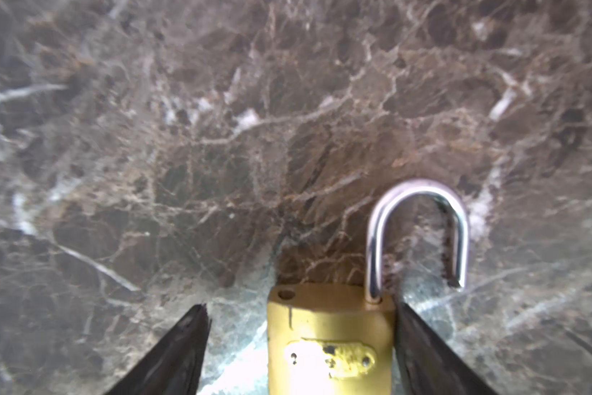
distance from fingertips to the brass padlock at <327, 336>: 0.7 inches
